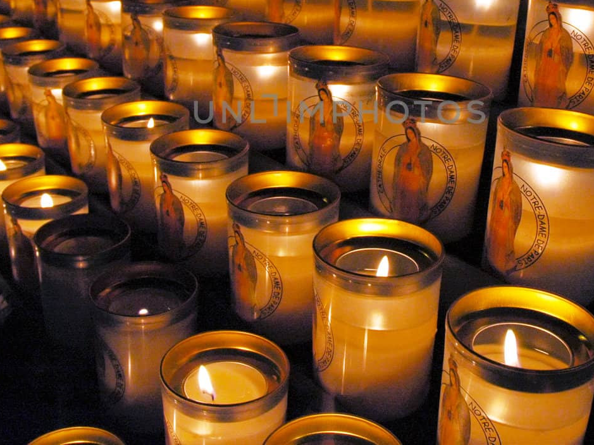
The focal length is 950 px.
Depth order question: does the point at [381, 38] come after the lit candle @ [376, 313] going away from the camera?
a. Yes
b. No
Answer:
a
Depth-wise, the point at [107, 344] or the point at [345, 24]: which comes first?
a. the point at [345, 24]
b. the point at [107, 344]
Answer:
b
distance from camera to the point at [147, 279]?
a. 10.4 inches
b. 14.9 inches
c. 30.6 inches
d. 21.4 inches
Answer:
d
